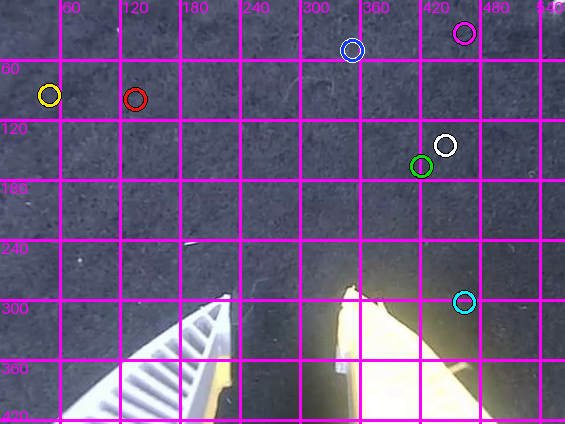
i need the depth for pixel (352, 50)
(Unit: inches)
5.7 inches
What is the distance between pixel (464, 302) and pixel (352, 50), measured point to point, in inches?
2.9 inches
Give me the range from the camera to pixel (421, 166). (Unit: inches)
5.8 inches
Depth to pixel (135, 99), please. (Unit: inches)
5.4 inches
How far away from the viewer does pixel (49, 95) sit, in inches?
5.3 inches
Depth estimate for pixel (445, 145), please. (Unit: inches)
5.8 inches
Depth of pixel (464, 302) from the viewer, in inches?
5.8 inches
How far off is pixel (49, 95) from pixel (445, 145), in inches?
4.0 inches
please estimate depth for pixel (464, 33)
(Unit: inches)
5.9 inches
